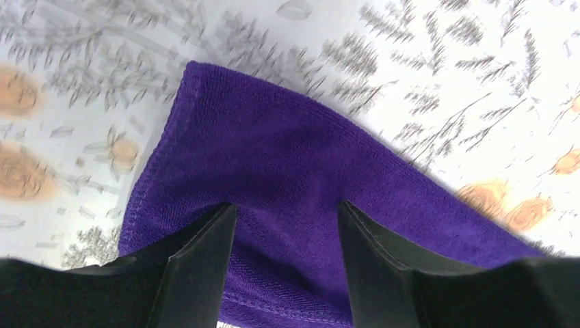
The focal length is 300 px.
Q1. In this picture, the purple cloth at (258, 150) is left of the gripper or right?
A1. left

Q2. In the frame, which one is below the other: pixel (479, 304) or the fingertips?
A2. pixel (479, 304)

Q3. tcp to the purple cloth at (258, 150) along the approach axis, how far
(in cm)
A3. 1.2 cm

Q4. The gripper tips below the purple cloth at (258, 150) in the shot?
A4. yes

